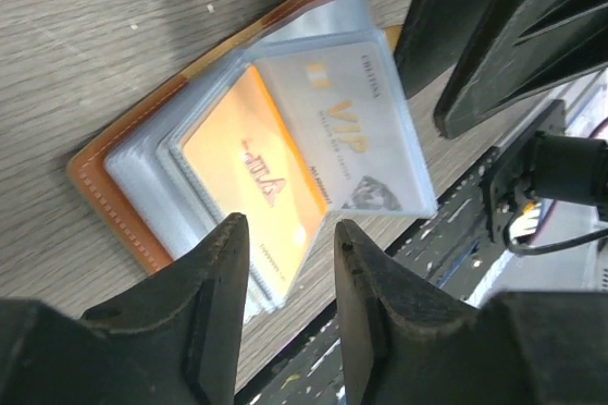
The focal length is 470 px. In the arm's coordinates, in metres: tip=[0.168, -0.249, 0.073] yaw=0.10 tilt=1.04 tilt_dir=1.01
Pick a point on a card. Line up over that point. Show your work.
Card: at (240, 154)
Where the gripper would land: (223, 209)
Offset right in the image ~ 0.011 m
Offset up in the image ~ 0.020 m
Image right, in the arm's axes = (cos(yaw), sin(yaw)) = (cos(0.10), sin(0.10)) = (0.995, 0.100)
Image up, in the arm's axes = (-sin(yaw), cos(yaw)) = (-0.100, 0.995)
Move = offset right * image right + offset up * image up = 0.011 * (0.995, 0.100) + 0.020 * (-0.100, 0.995) = (0.009, 0.021) m
Goal = tip + move = (0.168, -0.249) + (0.009, 0.021) = (0.177, -0.228) m
Length of the move = sqrt(0.009**2 + 0.021**2) = 0.023 m
Lined up before the move (within 0.02 m)? 0.023 >= 0.02, so no
